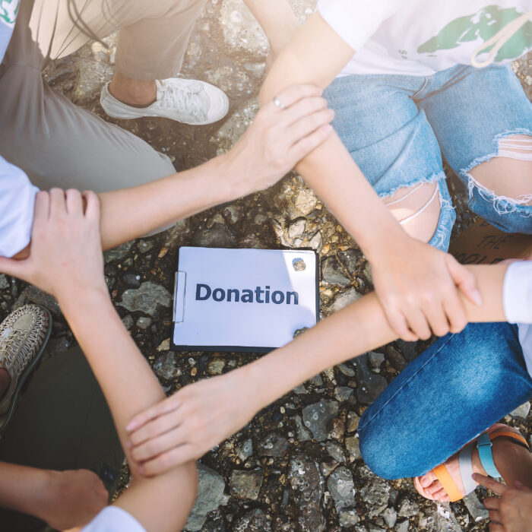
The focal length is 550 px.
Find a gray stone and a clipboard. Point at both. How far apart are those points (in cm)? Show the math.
Gray stone: pixel (205, 497), depth ≈ 110.8 cm
Clipboard: pixel (242, 298), depth ≈ 119.6 cm
Gap across the image ≈ 40.0 cm
Depth gap = 119.6 - 110.8 = 8.8 cm
Total distance = √(gap across the image² + depth gap²) = √(40.0² + 8.8²) = 41.0 cm
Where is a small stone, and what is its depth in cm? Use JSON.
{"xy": [146, 299], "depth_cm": 119.7}
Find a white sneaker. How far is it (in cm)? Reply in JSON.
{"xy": [174, 102], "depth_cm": 124.6}
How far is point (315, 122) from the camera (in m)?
0.908
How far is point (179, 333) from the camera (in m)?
1.177
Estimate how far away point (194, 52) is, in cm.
133.9
